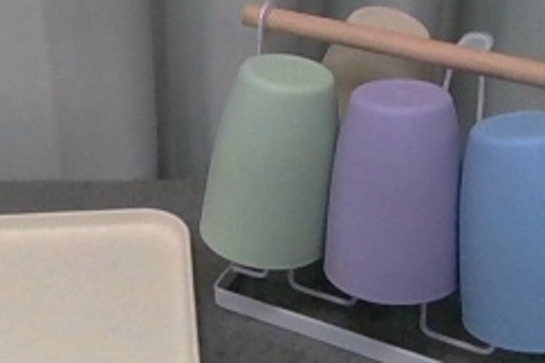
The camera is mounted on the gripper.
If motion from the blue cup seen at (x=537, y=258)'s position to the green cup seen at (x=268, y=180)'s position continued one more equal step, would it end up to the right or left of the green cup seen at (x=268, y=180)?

left

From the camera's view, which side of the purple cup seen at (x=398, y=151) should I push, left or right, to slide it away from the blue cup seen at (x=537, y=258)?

right

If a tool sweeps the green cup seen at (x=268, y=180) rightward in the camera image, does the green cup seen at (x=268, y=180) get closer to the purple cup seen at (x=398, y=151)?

yes

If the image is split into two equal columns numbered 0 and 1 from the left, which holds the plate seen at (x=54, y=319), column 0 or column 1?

column 0

